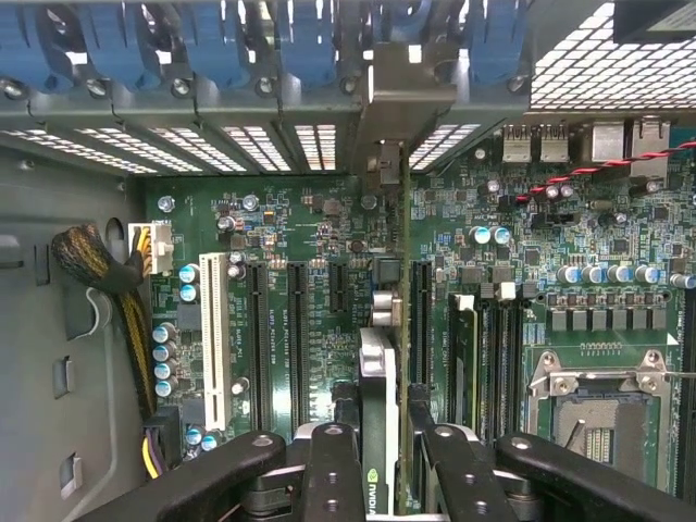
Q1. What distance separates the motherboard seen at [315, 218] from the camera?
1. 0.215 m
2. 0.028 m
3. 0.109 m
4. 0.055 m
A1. 1

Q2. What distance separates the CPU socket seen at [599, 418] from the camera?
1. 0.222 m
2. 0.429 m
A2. 1

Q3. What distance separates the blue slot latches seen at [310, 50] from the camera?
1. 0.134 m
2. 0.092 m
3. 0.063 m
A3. 2

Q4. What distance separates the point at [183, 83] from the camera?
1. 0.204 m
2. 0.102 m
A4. 2

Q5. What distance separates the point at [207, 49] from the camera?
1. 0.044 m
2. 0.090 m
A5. 2

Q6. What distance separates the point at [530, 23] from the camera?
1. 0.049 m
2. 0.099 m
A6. 2

